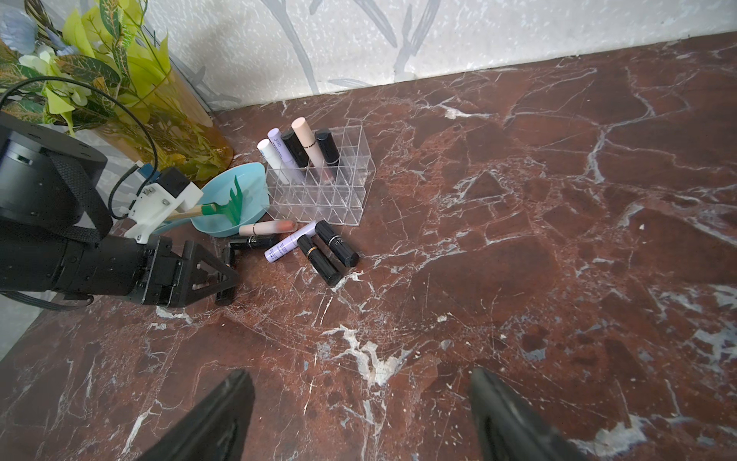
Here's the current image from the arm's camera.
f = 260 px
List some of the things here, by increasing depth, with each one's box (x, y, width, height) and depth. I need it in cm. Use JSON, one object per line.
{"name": "black lipstick tube", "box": [315, 220, 44, 47], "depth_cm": 30.7}
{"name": "black lipstick tube", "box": [297, 235, 44, 52], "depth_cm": 30.8}
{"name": "black lipstick tube", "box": [315, 129, 25, 38], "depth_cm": 31.0}
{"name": "pink lip gloss tube", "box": [291, 117, 41, 65], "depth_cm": 31.3}
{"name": "black lipstick tube", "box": [281, 128, 28, 40], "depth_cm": 32.9}
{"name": "pink lip gloss tube", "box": [264, 221, 53, 41], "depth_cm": 35.0}
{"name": "black lipstick tube", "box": [229, 234, 50, 16], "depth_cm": 36.1}
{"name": "clear acrylic lipstick organizer", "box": [266, 125, 109, 101], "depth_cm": 36.9}
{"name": "pink lip gloss tube", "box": [239, 220, 57, 16], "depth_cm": 37.3}
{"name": "artificial flower bouquet", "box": [0, 0, 233, 183], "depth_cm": 39.8}
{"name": "green toy rake", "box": [166, 178, 77, 48], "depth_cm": 42.8}
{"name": "light blue bowl", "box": [154, 163, 115, 74], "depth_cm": 48.3}
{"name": "amber glass vase", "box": [95, 70, 138, 116], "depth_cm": 49.0}

